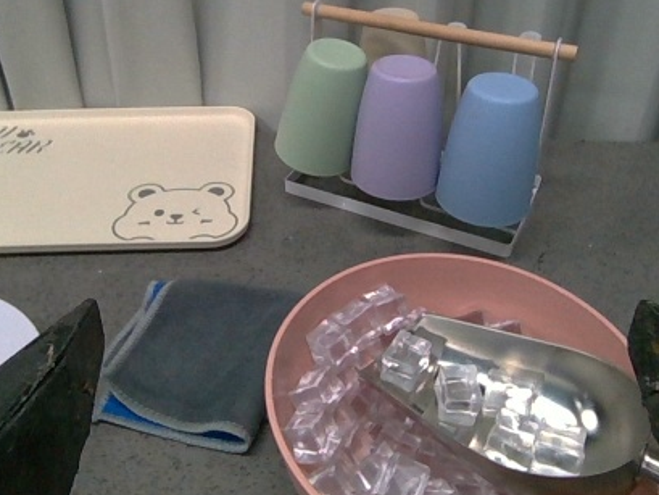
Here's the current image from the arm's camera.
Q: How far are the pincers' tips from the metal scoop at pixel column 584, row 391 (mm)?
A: 272
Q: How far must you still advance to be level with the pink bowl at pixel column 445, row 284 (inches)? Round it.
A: 10
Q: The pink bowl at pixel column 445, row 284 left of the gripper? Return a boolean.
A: False
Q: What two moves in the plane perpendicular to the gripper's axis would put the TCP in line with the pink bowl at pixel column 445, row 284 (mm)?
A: right 84; down 198
